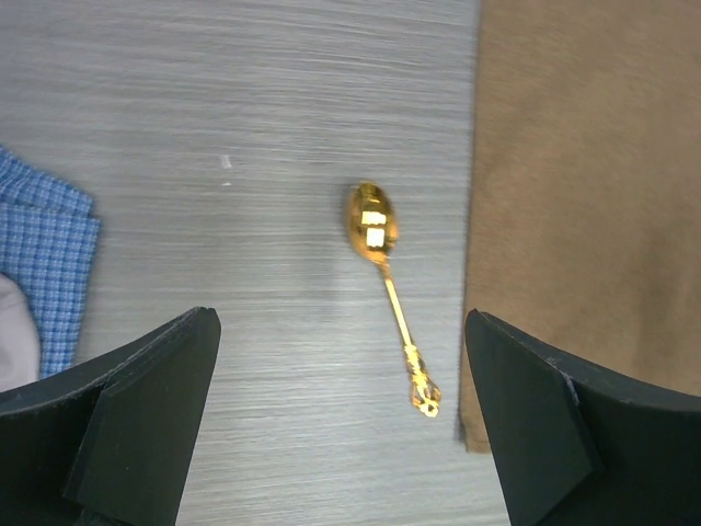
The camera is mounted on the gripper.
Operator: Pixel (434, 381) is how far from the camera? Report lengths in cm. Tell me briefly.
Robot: That's 37.1cm.
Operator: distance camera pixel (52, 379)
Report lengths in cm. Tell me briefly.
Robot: The camera is 8.4cm from pixel (52, 379).
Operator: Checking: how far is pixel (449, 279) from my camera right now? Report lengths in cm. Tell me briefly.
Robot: Estimated at 37.2cm.
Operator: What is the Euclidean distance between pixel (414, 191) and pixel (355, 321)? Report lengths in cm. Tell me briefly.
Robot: Around 12.0cm, point to point.
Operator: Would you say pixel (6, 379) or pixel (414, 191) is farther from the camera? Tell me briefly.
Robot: Pixel (414, 191) is the more distant one.
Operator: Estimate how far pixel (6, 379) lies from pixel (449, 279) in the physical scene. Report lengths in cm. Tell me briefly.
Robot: Straight line: 32.9cm.
